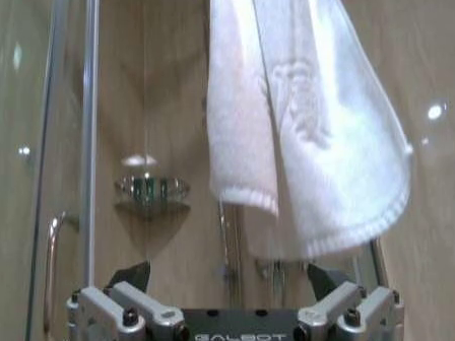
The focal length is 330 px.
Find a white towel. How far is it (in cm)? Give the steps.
Location: (296, 87)
Edges: (208, 90), (377, 78)
Apparent size = sqrt((377 - 208)^2 + (90 - 78)^2) = 169 px
Physical size ≈ 22.9 cm
Depth = focal length * physical size / apparent size = 330 * 22.9 / 169 = 44.7 cm
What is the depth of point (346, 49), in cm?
49.9
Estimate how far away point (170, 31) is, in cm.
149.1
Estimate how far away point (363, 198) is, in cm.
41.4
